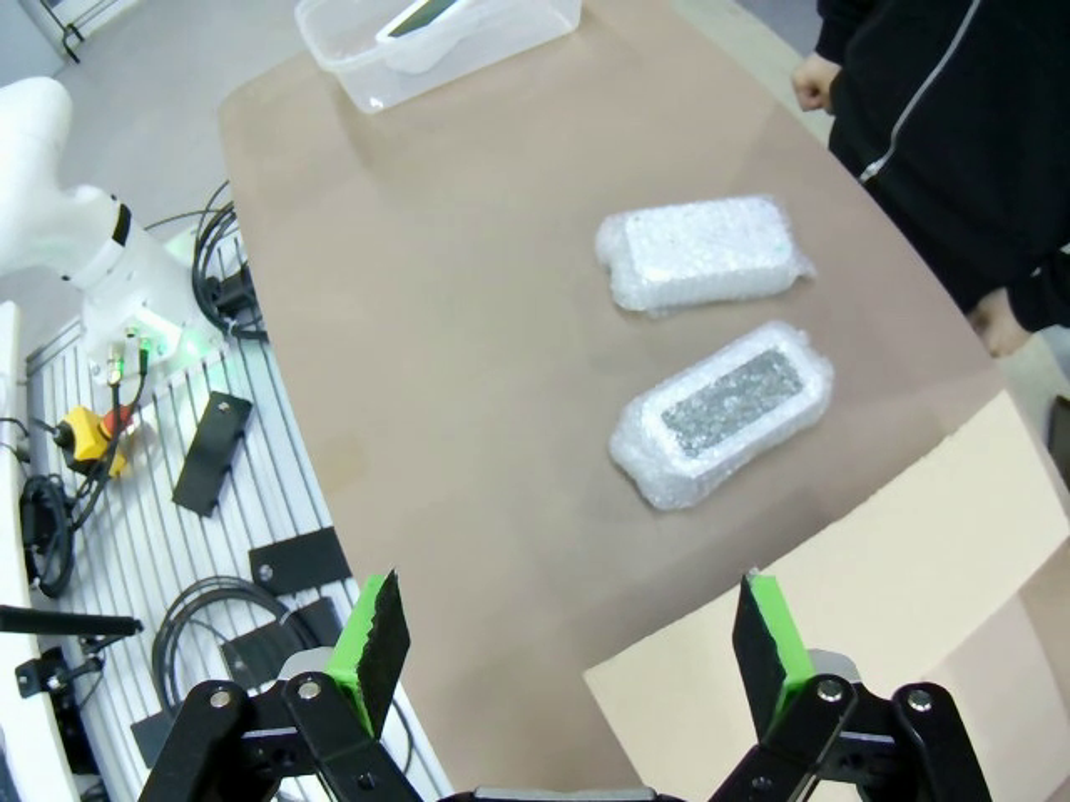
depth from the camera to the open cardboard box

Roughly 12.0 inches.

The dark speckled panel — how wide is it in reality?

Approximately 1.6 inches.

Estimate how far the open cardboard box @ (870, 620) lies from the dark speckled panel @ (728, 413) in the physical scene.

Around 7.0 inches.

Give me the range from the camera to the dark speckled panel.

It's roughly 16.6 inches from the lens.

